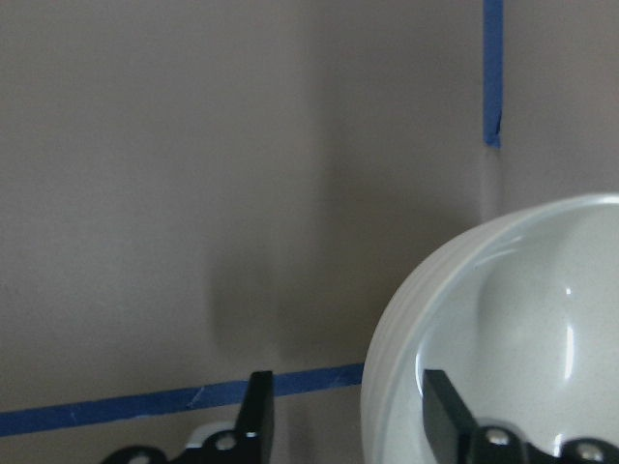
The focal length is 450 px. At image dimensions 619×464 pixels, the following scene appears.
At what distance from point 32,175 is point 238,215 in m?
0.077

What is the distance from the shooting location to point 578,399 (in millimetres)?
204

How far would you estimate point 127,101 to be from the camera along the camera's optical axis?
16.9cm

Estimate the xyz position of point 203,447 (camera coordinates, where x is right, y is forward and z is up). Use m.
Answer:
(-0.027, 0.110, -0.052)

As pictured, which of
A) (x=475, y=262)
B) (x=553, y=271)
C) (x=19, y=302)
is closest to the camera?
(x=475, y=262)

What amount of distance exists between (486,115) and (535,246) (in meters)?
0.062

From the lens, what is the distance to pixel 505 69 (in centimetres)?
20.0

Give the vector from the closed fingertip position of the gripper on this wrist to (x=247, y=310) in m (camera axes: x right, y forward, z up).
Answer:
(-0.040, 0.027, 0.025)

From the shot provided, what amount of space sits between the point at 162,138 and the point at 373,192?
8.9 centimetres

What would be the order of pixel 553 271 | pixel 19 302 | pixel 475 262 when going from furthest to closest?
pixel 553 271 > pixel 19 302 > pixel 475 262

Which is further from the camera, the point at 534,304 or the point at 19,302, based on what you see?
the point at 534,304

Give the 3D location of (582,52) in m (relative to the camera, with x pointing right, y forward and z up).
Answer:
(0.126, 0.207, 0.084)

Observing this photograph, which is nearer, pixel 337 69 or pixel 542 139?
pixel 337 69

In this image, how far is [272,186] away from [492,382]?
133mm

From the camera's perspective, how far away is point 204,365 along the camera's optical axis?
186mm

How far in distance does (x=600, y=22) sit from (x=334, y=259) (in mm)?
167

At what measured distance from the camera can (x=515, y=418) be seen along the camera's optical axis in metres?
0.207

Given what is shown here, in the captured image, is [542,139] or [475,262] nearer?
[475,262]

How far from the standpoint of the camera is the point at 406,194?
0.645ft

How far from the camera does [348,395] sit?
20.1cm

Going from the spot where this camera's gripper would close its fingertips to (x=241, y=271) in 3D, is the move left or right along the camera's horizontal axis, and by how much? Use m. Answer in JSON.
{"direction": "left", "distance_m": 0.042}

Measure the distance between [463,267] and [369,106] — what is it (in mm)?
92

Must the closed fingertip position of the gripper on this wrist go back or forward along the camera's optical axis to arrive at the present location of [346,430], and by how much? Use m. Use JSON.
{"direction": "forward", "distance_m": 0.043}

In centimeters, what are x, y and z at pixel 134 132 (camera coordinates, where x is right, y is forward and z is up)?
(-6.8, 17.1, 3.9)

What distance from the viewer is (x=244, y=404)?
5.20 inches

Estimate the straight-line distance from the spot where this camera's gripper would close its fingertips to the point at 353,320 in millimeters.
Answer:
43

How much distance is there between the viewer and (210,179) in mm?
179
